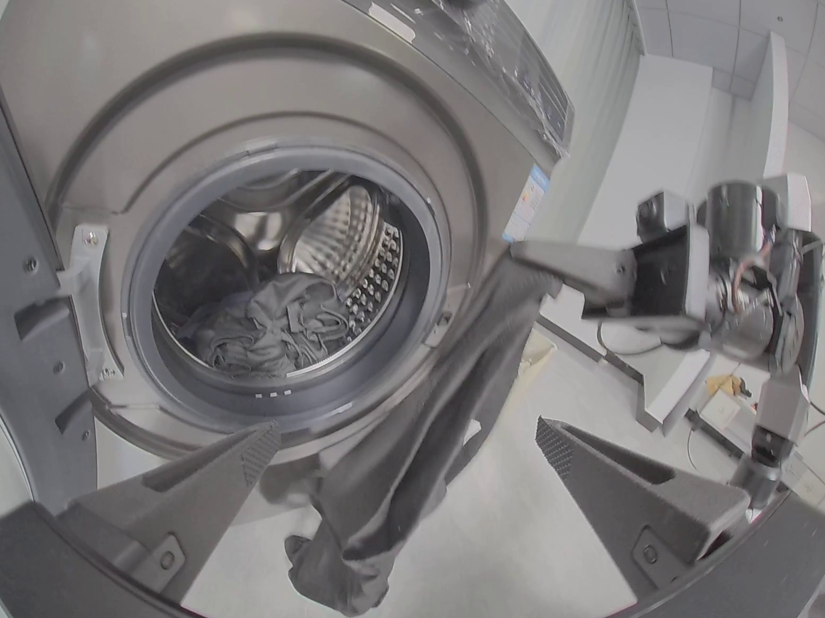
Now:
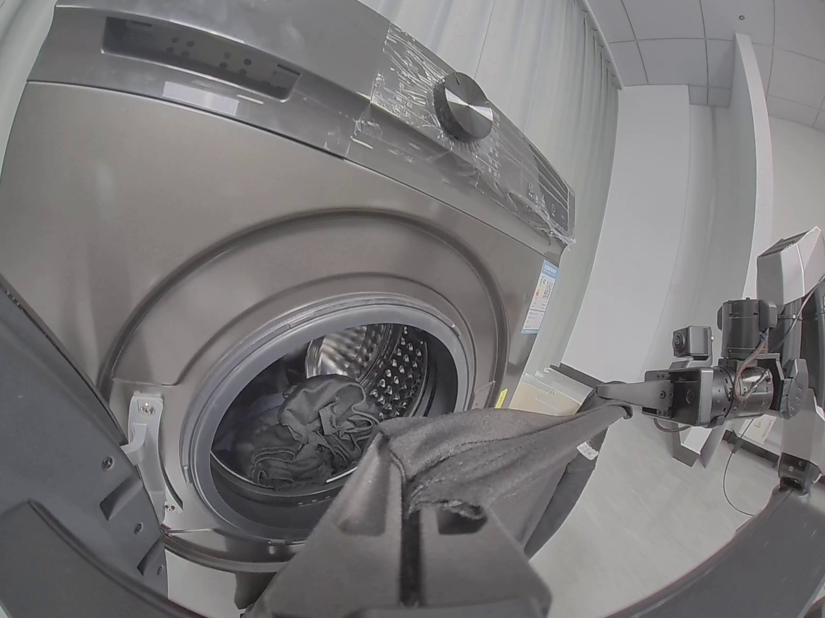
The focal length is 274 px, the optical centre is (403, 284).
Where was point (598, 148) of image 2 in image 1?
[609, 106]
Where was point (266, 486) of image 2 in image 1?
[221, 371]
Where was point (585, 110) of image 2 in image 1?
[602, 64]
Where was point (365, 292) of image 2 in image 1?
[336, 137]
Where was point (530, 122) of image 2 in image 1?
hidden
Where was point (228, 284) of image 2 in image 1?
[192, 101]
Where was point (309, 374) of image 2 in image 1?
[281, 270]
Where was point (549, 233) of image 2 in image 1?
[542, 136]
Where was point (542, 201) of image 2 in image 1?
[538, 97]
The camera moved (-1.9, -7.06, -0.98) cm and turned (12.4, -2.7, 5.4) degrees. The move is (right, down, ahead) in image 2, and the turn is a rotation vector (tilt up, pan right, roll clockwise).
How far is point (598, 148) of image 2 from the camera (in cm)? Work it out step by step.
In image 1: (609, 106)
Lens distortion: too large to triangulate
Depth by eye ≈ 174.3 cm
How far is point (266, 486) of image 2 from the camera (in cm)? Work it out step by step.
In image 1: (221, 371)
Lens distortion: too large to triangulate
Depth by eye ≈ 28.1 cm
